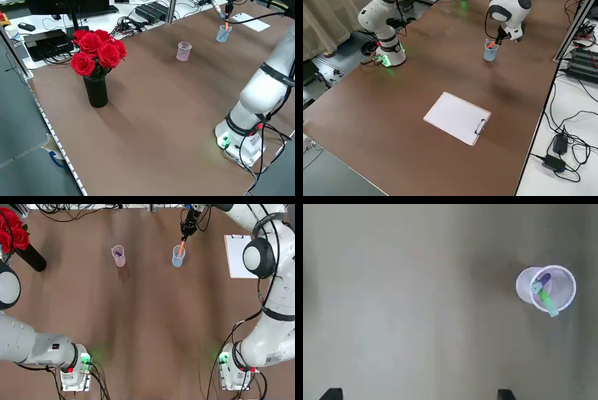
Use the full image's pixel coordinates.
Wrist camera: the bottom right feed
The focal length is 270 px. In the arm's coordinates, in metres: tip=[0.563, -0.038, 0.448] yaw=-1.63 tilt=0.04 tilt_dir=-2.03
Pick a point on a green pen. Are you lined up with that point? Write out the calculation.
Green pen: at (545, 296)
Where the gripper would land: (429, 301)
Gap right in the image ≈ 0.233 m
Gap up in the image ≈ 0.018 m
Image right, in the arm's axes = (cos(yaw), sin(yaw)) = (cos(-1.63), sin(-1.63)) = (-0.059, -0.998)
Image up, in the arm's axes = (-sin(yaw), cos(yaw)) = (0.998, -0.059)
Move = gap right × image right + gap up × image up = 0.233 × (-0.059, -0.998) + 0.018 × (0.998, -0.059) = (0.004, -0.234) m
New position = tip + move = (0.563, -0.038) + (0.004, -0.234) = (0.567, -0.272) m
Length of the move = √(0.004² + (-0.234)²) = 0.234 m
Lined up (within 0.02 m)? 0.234 ≥ 0.02, so no
